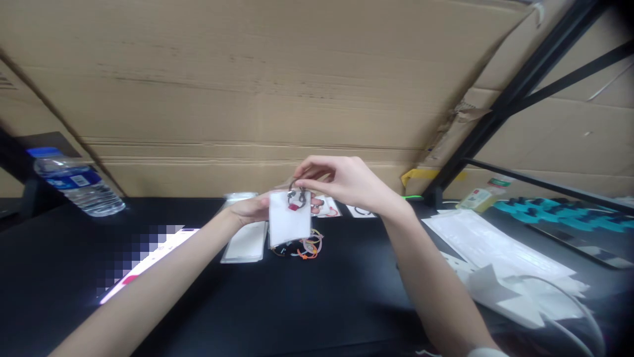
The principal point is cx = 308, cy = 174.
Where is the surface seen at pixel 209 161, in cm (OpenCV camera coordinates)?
(-28.3, -5.1, 43.5)

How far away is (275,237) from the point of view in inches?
9.42

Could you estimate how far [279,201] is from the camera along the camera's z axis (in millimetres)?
234

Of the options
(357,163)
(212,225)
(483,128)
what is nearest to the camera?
(357,163)

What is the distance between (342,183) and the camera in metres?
0.19

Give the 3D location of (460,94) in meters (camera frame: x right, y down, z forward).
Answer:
(0.382, -0.265, 0.383)

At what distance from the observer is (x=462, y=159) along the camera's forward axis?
46.5cm

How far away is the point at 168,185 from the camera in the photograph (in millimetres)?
460

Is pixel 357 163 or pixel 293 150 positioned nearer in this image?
pixel 357 163

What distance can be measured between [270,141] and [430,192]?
0.60 meters

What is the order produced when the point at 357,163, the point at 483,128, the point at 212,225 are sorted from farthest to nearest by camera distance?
the point at 483,128 > the point at 212,225 > the point at 357,163

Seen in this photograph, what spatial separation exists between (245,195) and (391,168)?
0.48m

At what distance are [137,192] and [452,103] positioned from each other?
94.5 cm

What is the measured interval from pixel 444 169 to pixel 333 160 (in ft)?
1.66

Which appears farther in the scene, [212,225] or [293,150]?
[293,150]

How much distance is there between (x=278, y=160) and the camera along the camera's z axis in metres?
0.46

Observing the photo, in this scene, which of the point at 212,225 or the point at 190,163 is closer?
the point at 212,225

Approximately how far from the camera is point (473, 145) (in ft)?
1.43

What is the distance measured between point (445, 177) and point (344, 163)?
51.5 centimetres

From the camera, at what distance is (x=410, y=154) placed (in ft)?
1.61

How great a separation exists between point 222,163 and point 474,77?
2.264ft

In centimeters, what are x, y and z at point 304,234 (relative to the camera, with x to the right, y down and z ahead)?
(-0.7, 13.4, 26.1)

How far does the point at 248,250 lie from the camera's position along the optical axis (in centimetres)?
31.4
